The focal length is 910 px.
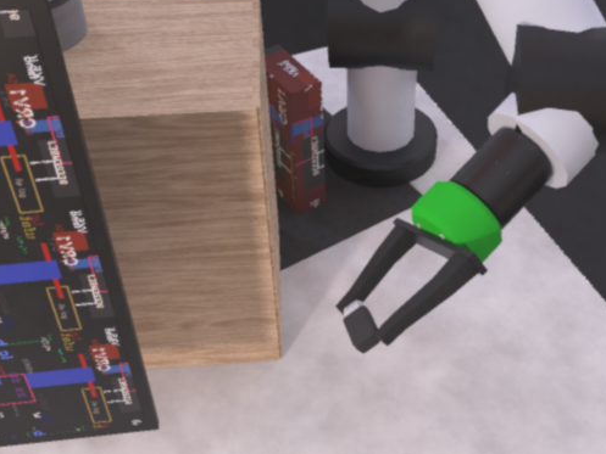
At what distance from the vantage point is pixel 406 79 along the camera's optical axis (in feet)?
3.393

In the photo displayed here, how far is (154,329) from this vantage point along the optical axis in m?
0.874

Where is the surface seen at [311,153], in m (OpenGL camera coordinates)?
(0.010, 0.082, -1.022)

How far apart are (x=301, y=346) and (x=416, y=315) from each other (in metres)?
0.282

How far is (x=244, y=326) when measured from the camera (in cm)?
87.8

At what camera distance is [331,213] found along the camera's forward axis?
1.070 metres

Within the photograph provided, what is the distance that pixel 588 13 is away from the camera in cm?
71.3

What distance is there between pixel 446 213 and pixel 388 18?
35.4cm

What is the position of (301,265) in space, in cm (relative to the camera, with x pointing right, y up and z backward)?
(-0.1, -4.3, -101.3)

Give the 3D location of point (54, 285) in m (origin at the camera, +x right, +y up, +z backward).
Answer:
(-0.162, -0.038, -0.603)

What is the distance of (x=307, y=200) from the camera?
41.90 inches

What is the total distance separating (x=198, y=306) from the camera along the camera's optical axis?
2.803 ft

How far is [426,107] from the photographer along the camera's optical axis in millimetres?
1216

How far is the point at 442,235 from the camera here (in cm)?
68.8
